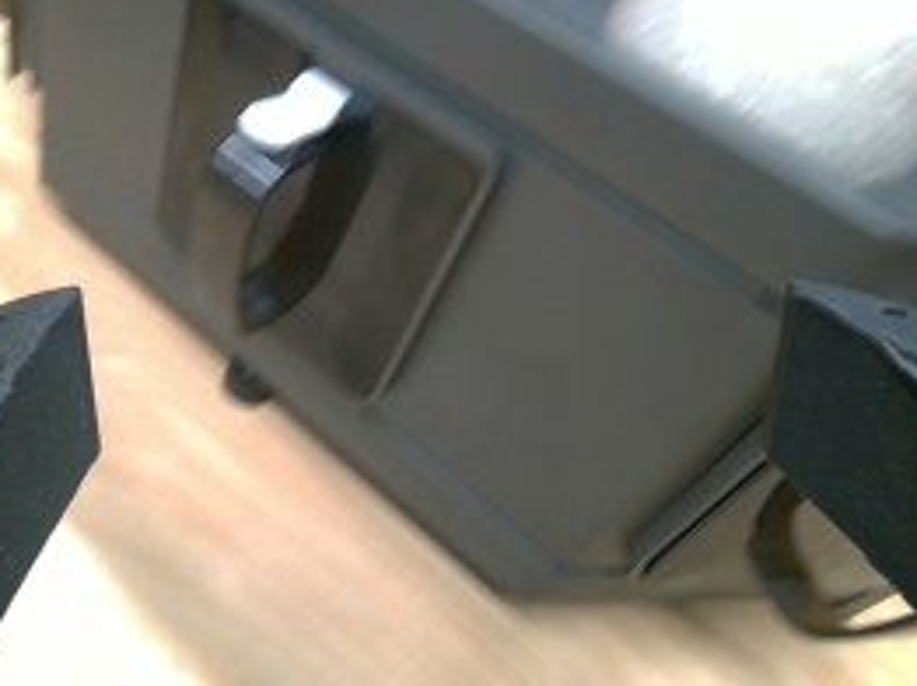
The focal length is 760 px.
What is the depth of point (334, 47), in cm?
15.7
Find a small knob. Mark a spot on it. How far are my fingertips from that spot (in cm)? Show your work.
Where the fingertips would meet: pixel (419, 309), depth ≈ 11.2 cm
Small knob: pixel (295, 113), depth ≈ 15.5 cm
Forward = object depth - fingertip depth = 15.5 - 11.2 = 4.3 cm
Right of the fingertips ≈ -2.2 cm
Down from the fingertips ≈ -3.7 cm
Straight-line distance = √(forward² + right² + down²) = √(4.3² + (-2.2)² + (-3.7)²) = 6.1 cm
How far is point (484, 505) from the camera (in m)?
0.19
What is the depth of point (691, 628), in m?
0.20
